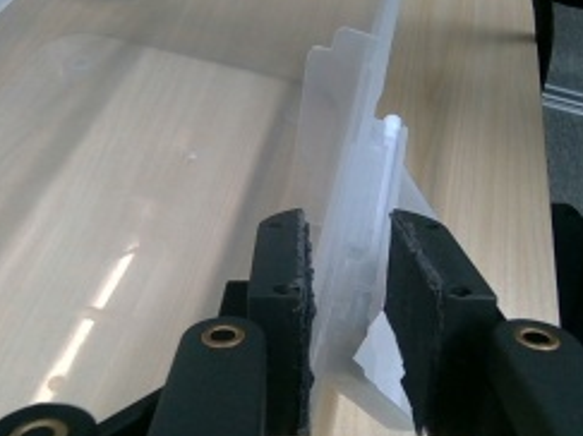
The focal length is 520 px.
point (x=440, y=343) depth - 0.075 m.
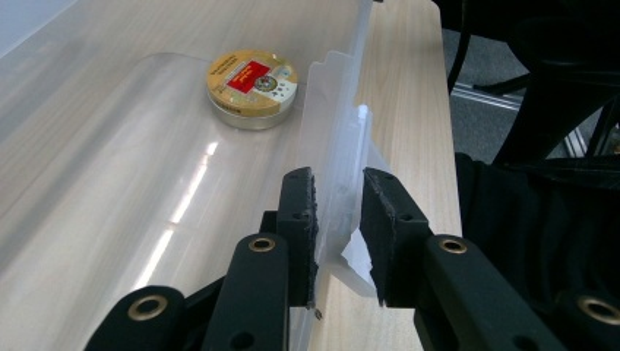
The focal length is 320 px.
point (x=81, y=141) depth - 0.226 m.
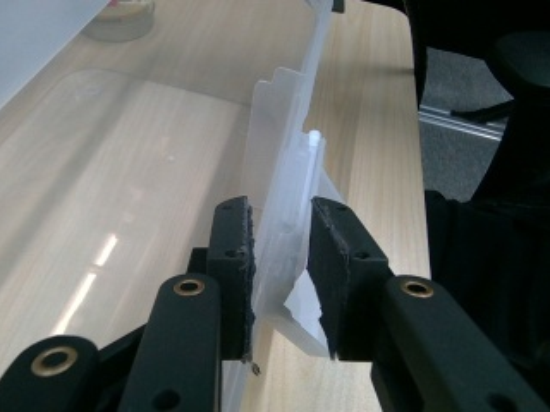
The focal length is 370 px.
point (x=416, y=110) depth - 0.325 m.
